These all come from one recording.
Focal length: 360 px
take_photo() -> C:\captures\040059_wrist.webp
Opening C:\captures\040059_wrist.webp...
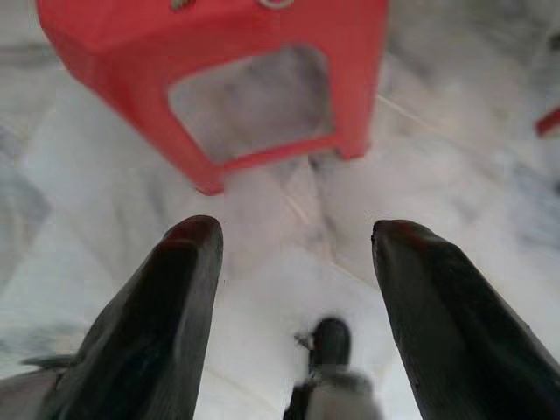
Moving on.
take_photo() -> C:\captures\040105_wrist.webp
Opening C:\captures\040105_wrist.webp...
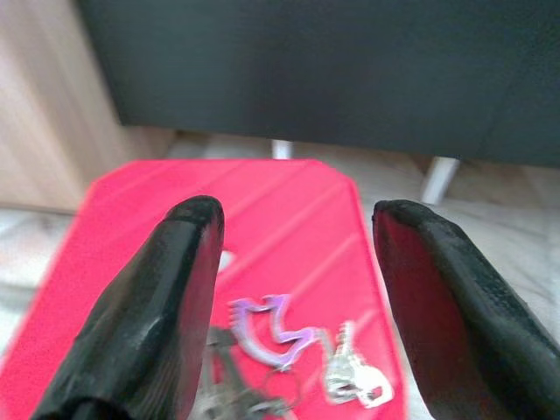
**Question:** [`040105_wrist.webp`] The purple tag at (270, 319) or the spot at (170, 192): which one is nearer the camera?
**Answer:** the purple tag at (270, 319)

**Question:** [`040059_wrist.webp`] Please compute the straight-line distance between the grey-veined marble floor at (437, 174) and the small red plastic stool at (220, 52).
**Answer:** 508 mm

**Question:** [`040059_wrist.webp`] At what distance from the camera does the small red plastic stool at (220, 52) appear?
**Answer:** 305 mm

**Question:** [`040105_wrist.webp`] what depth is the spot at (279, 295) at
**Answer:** 249 mm

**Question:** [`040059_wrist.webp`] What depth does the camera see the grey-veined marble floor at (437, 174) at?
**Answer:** 666 mm

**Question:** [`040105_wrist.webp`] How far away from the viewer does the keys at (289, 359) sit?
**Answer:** 216 mm

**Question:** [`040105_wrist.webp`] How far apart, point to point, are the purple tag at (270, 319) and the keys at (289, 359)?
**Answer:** 29 mm

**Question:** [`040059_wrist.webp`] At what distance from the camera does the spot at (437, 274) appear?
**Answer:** 68 mm

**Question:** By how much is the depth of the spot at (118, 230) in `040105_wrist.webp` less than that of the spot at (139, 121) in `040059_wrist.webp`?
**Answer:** 92 mm

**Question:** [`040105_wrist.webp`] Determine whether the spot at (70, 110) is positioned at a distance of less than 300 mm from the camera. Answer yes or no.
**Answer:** no

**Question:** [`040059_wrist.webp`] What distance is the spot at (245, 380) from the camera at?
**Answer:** 650 mm

